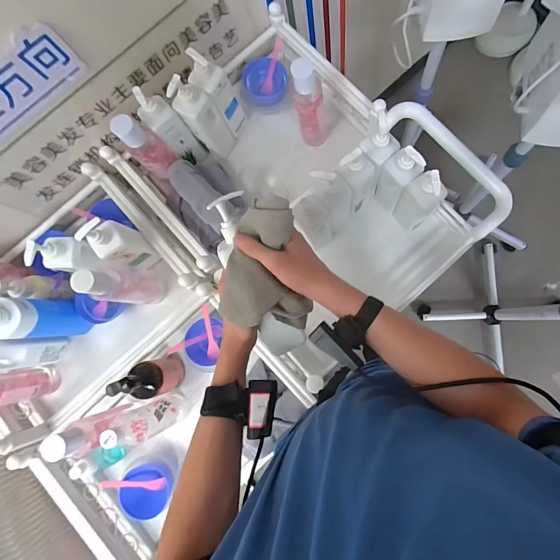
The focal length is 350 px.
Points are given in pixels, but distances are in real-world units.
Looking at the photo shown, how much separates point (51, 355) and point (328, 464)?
2.492 ft

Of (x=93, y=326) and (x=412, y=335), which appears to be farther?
(x=93, y=326)

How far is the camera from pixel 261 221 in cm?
42.2

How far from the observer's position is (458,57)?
5.022 feet

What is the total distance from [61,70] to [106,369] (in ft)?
1.89

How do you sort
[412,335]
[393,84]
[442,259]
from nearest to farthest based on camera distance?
[412,335] → [442,259] → [393,84]

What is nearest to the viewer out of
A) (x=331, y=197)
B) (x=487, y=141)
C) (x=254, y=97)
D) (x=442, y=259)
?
(x=331, y=197)

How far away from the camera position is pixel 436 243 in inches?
28.87

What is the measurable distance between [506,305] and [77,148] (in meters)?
1.48

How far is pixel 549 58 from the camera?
0.57 m

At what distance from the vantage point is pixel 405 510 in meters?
0.23

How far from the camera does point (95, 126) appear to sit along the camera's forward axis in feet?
2.40

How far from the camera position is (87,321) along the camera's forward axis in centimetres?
82.1

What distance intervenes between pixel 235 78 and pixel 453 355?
768mm

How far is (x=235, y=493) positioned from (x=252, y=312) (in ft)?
0.69

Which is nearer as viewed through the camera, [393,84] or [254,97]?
[254,97]

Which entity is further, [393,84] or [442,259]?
[393,84]

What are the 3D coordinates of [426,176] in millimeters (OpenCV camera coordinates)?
(250, -174, 559)

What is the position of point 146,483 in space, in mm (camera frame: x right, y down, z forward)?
(-266, 417, 761)

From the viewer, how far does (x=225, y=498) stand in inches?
15.94

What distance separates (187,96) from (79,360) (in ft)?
2.08

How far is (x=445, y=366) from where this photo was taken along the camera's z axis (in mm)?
369

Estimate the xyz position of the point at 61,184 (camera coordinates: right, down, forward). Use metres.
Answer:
(-0.432, -0.193, 0.768)
